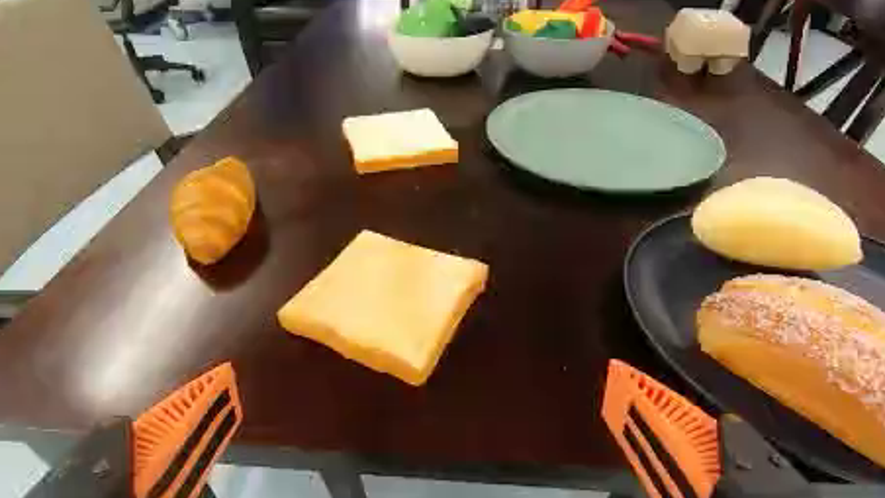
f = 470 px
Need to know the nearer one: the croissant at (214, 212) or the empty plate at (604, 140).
croissant
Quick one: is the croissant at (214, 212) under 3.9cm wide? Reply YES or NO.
NO.
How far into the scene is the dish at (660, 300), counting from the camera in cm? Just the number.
33.8
